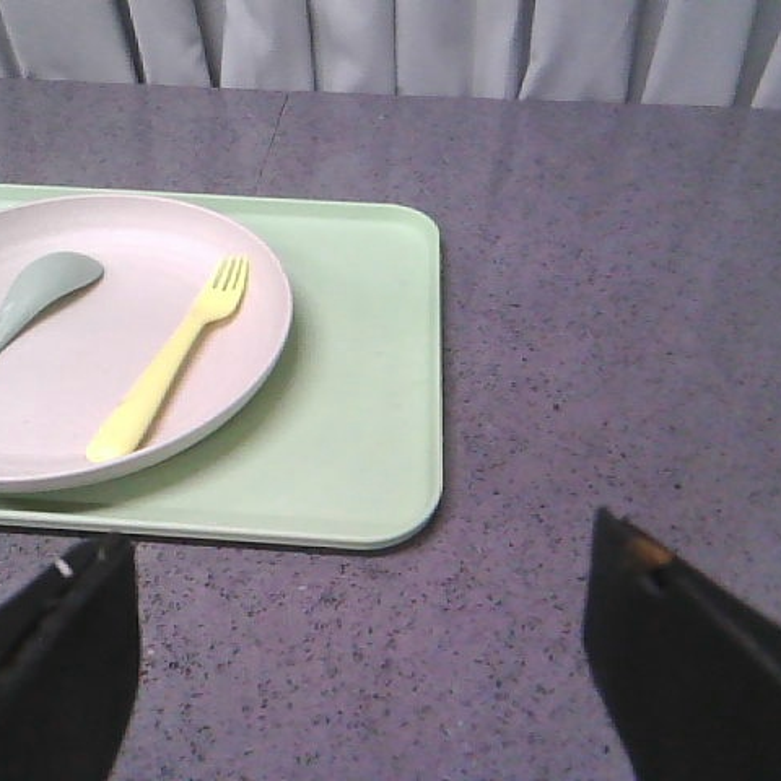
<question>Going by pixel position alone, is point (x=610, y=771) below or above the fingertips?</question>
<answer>Below.</answer>
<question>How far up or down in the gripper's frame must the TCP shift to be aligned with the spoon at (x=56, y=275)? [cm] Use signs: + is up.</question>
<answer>-3.7</answer>
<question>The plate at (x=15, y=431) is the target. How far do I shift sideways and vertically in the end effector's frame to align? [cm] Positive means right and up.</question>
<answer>(-16.2, -9.2)</answer>
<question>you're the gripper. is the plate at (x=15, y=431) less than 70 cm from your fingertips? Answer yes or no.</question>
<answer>Yes.</answer>
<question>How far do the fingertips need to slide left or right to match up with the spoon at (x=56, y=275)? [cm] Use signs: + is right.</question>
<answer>-16.6</answer>
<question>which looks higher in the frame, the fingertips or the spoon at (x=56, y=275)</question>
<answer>The spoon at (x=56, y=275).</answer>
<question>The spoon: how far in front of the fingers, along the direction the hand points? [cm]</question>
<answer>34.3</answer>
